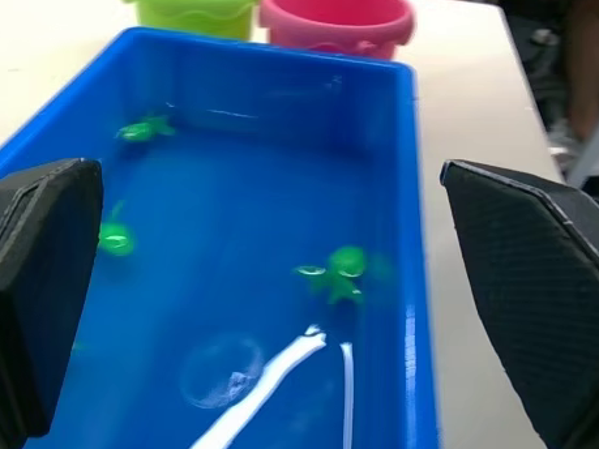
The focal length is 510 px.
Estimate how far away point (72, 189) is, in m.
0.079
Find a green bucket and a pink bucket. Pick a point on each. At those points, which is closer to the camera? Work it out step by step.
Green bucket: pixel (168, 0), depth: about 36.3 cm
Pink bucket: pixel (311, 4), depth: about 41.7 cm
Comparison: 36.3 < 41.7
Answer: green bucket
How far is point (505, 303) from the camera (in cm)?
7.8
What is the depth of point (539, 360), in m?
0.069
